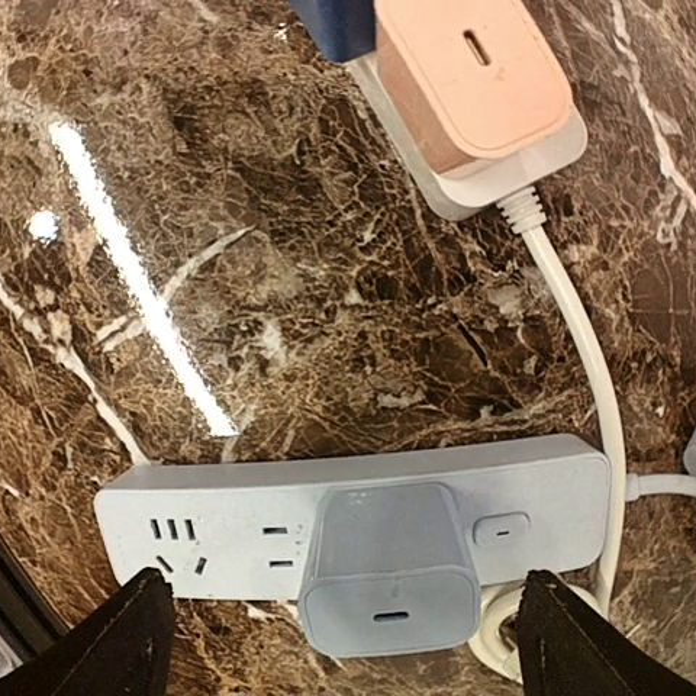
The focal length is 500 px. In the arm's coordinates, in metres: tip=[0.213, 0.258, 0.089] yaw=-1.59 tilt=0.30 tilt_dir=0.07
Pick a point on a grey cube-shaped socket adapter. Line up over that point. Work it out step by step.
Grey cube-shaped socket adapter: at (390, 586)
Going straight down, the gripper lands at: (349, 570)
Error right in the picture ≈ 0.009 m
Error up in the picture ≈ -0.002 m
Picture right, in the arm's axes = (cos(yaw), sin(yaw)) = (cos(-1.59), sin(-1.59)) = (-0.019, -1.000)
Picture up, in the arm's axes = (-sin(yaw), cos(yaw)) = (1.000, -0.019)
Move = error right · picture right + error up · picture up = 0.009 · (-0.019, -1.000) + (-0.002) · (1.000, -0.019) = (-0.002, -0.009) m
New position = tip + move = (0.213, 0.258) + (-0.002, -0.009) = (0.211, 0.249) m
Distance to move = √((-0.002)² + (-0.009)²) = 0.009 m
Lined up before moving (within 0.02 m)? 0.009 < 0.02, so yes
